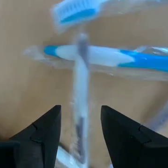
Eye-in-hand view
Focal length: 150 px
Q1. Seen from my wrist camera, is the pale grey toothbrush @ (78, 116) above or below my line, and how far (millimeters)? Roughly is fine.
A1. 16 millimeters down

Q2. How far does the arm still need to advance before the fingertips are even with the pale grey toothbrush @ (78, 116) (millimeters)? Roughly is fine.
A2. 19 millimeters

